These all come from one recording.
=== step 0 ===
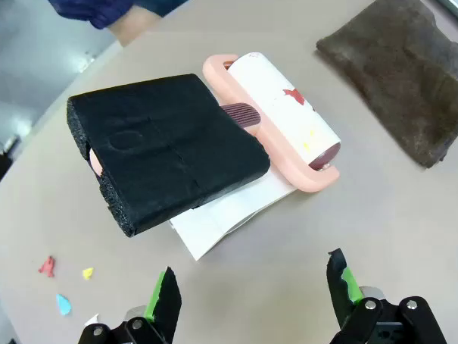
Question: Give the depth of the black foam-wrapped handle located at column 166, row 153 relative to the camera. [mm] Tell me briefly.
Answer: Close to 127 mm.

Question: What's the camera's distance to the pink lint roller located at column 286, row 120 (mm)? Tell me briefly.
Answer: Close to 193 mm.

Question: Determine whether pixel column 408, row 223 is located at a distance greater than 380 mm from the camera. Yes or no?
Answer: no

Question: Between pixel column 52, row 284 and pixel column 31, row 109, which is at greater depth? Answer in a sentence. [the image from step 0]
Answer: Pixel column 31, row 109 sits farther back.

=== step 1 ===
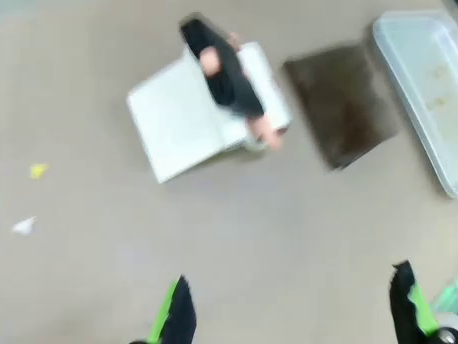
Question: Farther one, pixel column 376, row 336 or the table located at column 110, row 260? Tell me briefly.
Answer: Pixel column 376, row 336, by depth.

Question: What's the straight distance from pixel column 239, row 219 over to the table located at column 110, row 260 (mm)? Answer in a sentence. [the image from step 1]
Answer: They're about 151 mm apart.

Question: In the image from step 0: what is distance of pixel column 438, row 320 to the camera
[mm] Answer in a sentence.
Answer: Its depth is about 187 mm.

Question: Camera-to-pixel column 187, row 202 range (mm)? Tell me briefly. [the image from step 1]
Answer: About 394 mm.

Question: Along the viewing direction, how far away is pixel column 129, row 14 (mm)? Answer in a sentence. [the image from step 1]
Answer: I'd estimate 422 mm.

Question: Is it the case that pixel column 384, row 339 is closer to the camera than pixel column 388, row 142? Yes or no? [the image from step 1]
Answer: yes

